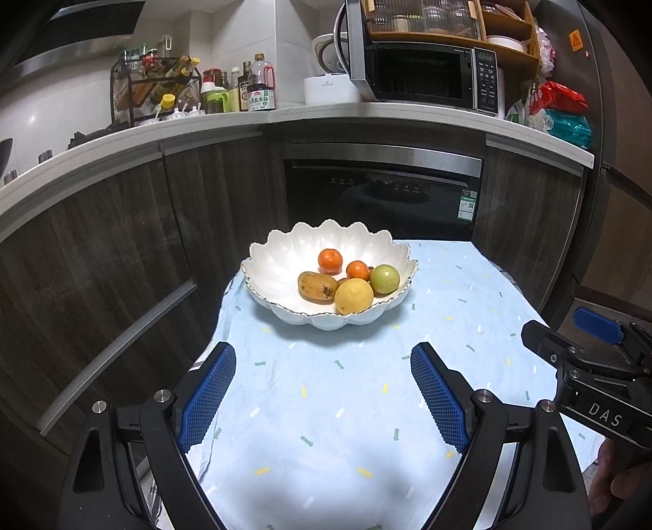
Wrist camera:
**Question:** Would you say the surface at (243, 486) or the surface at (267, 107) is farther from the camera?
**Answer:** The surface at (267, 107)

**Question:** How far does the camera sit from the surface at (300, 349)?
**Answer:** 32.9cm

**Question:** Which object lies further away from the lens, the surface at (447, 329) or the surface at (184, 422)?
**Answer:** The surface at (447, 329)

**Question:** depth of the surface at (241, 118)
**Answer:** 54.5cm

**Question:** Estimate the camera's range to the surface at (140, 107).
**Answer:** 59.3cm

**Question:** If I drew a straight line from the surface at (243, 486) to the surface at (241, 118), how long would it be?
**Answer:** 74.2cm

